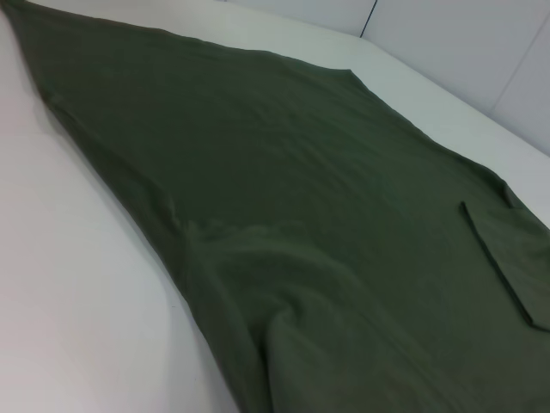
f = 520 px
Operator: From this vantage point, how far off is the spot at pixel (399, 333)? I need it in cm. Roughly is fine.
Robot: It's 33 centimetres away.
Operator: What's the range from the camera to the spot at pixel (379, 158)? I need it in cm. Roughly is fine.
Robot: The spot at pixel (379, 158) sits about 59 centimetres away.
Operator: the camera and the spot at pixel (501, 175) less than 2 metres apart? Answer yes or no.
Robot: yes
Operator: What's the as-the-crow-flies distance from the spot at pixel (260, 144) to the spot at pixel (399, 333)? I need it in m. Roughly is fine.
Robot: 0.24 metres
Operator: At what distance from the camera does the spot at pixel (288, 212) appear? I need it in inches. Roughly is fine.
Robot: I'd estimate 16 inches.
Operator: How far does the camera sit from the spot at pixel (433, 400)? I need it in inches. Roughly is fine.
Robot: The camera is 11 inches from the spot at pixel (433, 400).
